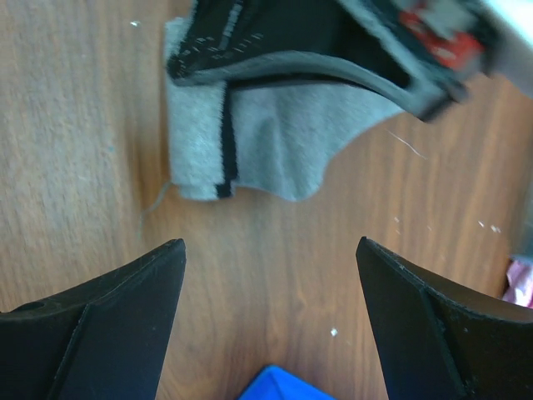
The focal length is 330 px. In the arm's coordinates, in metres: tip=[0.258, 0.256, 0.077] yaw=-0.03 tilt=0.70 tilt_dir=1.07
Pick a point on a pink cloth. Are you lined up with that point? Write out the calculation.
Pink cloth: at (519, 293)
Where the gripper would land if it went straight down: (233, 207)
Gap right in the image ≈ 0.273 m
Gap up in the image ≈ -0.108 m
Image right, in the arm's axes = (cos(yaw), sin(yaw)) = (cos(-0.03), sin(-0.03)) = (1.000, -0.030)
Image up, in the arm's axes = (-sin(yaw), cos(yaw)) = (0.030, 1.000)
Move = gap right * image right + gap up * image up = 0.273 * (1.000, -0.030) + (-0.108) * (0.030, 1.000) = (0.270, -0.116) m
Target = tip + move = (0.258, 0.256) + (0.270, -0.116) = (0.528, 0.140) m
Length of the move = sqrt(0.270^2 + (-0.116)^2) = 0.294 m
Lined up (within 0.02 m)? 0.294 >= 0.02, so no
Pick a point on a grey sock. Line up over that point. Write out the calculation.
Grey sock: at (271, 139)
Where the gripper would land if it went straight down: (233, 207)
Gap right in the image ≈ 0.022 m
Gap up in the image ≈ 0.043 m
Image right, in the arm's axes = (cos(yaw), sin(yaw)) = (cos(-0.03), sin(-0.03)) = (1.000, -0.030)
Image up, in the arm's axes = (-sin(yaw), cos(yaw)) = (0.030, 1.000)
Move = gap right * image right + gap up * image up = 0.022 * (1.000, -0.030) + 0.043 * (0.030, 1.000) = (0.023, 0.042) m
Target = tip + move = (0.258, 0.256) + (0.023, 0.042) = (0.281, 0.298) m
Length of the move = sqrt(0.023^2 + 0.042^2) = 0.048 m
Lined up before moving (within 0.02 m)? 0.048 >= 0.02, so no
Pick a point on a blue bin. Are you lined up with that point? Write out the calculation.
Blue bin: at (275, 383)
Where the gripper would land if it went straight down: (233, 207)
Gap right in the image ≈ 0.023 m
Gap up in the image ≈ -0.132 m
Image right, in the arm's axes = (cos(yaw), sin(yaw)) = (cos(-0.03), sin(-0.03)) = (1.000, -0.030)
Image up, in the arm's axes = (-sin(yaw), cos(yaw)) = (0.030, 1.000)
Move = gap right * image right + gap up * image up = 0.023 * (1.000, -0.030) + (-0.132) * (0.030, 1.000) = (0.019, -0.133) m
Target = tip + move = (0.258, 0.256) + (0.019, -0.133) = (0.277, 0.123) m
Length of the move = sqrt(0.019^2 + (-0.133)^2) = 0.134 m
Lined up (within 0.02 m)? 0.134 >= 0.02, so no
